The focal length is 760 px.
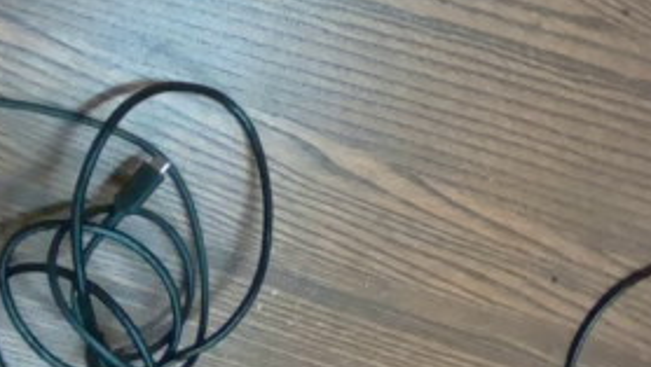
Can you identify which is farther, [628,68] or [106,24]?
[628,68]

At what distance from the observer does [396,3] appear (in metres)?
0.401

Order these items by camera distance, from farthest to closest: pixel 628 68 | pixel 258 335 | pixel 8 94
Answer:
pixel 628 68, pixel 258 335, pixel 8 94

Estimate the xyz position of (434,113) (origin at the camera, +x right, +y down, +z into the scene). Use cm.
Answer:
(5.6, -3.7, 41.9)

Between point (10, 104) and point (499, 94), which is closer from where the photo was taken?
point (10, 104)

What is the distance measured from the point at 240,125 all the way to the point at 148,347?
0.117 m

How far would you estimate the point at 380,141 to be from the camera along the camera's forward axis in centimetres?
40.8

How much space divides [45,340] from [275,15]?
0.193 m

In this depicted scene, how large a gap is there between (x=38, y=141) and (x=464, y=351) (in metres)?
0.266

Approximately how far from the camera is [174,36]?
35.7 cm

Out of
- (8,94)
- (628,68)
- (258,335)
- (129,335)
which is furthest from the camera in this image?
(628,68)

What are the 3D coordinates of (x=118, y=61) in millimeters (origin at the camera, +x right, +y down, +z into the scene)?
(-97, -57, 347)

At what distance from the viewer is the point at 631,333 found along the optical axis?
0.498 m

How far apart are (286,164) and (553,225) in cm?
17.1

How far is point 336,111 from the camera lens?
395 mm

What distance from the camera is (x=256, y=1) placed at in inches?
14.59

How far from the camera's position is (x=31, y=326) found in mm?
347

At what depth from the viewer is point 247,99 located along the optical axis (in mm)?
375

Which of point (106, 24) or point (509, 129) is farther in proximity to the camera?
point (509, 129)

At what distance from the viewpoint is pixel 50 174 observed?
1.120ft

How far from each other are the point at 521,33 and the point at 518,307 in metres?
0.157

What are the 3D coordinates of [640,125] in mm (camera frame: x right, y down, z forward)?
(183, -34, 475)

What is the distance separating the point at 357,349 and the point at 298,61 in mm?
159
